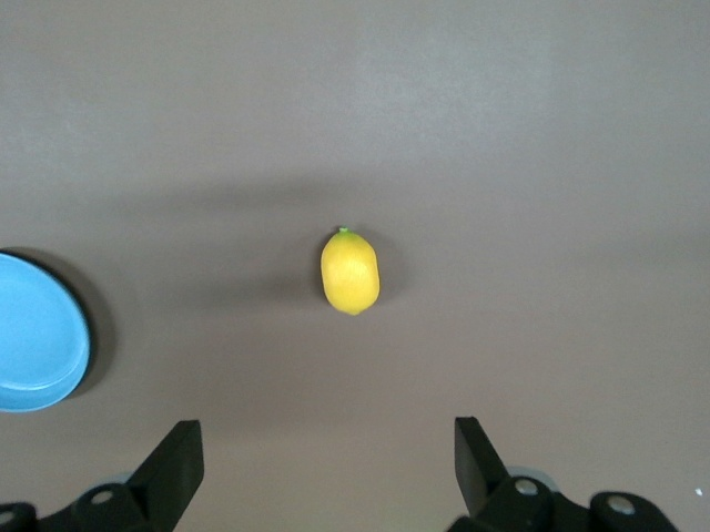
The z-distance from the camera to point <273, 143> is 0.446m.
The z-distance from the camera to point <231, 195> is 0.462m.
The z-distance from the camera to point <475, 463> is 0.122m.
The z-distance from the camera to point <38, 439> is 0.552m.
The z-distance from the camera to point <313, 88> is 0.430m.
